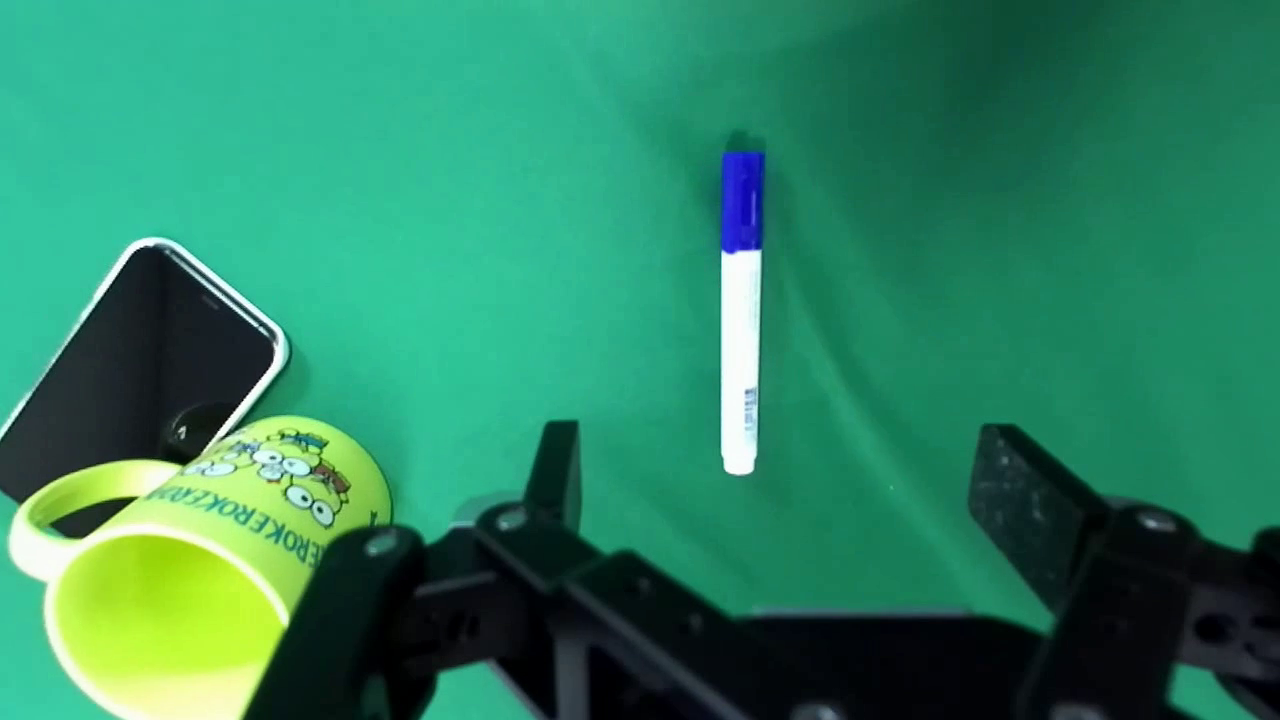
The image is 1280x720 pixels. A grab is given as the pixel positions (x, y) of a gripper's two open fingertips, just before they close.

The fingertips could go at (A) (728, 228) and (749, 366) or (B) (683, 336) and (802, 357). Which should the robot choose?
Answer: B

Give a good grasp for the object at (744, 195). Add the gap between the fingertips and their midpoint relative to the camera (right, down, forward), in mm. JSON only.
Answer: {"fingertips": [[697, 321], [786, 319]], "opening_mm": 36, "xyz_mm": [40, -18, 304]}

